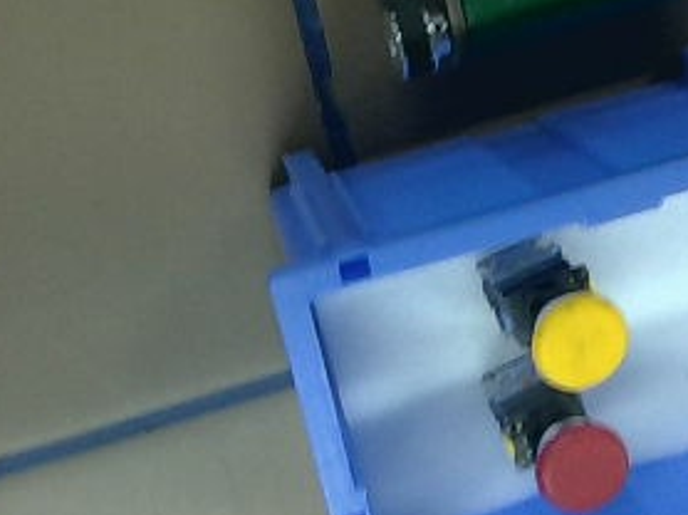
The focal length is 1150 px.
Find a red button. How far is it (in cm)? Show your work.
Location: (585, 461)
Opposite edges: (556, 506), (608, 428)
Size in the image = sqrt((608 - 556)^2 + (506 - 428)^2) = 94 px
True size: about 4.0 cm
Distance from the camera = focal length * true size / size in the image = 1150 * 4.0 / 94 = 48.9 cm
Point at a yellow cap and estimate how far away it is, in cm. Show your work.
Location: (580, 335)
Opposite edges: (580, 293), (580, 389)
Size in the image = 389 - 293 = 96 px
True size: about 4.1 cm
Distance from the camera = focal length * true size / size in the image = 1150 * 4.1 / 96 = 49.1 cm
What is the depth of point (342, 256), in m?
0.39
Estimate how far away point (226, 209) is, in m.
0.52
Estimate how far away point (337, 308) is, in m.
0.51
